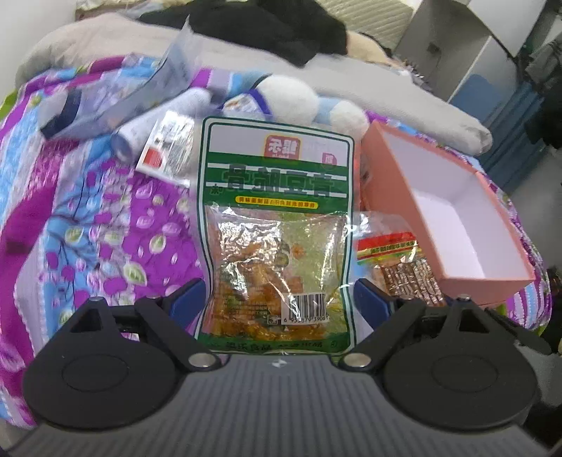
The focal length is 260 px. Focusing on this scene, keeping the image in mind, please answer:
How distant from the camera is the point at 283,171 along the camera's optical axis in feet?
0.506

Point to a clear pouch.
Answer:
(115,102)

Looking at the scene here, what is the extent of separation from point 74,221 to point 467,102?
2.245 metres

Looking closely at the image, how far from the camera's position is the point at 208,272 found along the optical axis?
0.468 ft

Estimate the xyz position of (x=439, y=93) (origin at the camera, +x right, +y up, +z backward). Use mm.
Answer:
(1326, 1064, -1720)

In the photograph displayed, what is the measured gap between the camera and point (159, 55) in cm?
46.8

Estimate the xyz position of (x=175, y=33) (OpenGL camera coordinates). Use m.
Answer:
(-0.278, 0.498, -0.529)

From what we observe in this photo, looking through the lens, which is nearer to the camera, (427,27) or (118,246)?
(118,246)

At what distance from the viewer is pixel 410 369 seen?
52 mm

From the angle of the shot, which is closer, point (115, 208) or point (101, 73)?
point (115, 208)

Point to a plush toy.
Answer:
(302, 102)

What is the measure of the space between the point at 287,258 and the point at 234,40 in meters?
0.712

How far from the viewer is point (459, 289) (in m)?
0.259

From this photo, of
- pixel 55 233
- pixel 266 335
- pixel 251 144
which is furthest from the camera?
pixel 55 233

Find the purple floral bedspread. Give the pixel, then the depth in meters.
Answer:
[105,228], 0.263 meters

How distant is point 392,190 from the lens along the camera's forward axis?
1.154 ft

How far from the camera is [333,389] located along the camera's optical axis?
0.164 ft

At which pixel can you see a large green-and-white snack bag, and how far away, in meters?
[277, 225], 0.153 meters

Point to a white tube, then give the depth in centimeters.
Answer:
(158, 123), 35.3 centimeters

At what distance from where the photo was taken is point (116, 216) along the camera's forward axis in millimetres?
279

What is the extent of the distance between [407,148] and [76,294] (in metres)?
0.579

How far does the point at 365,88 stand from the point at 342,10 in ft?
4.338
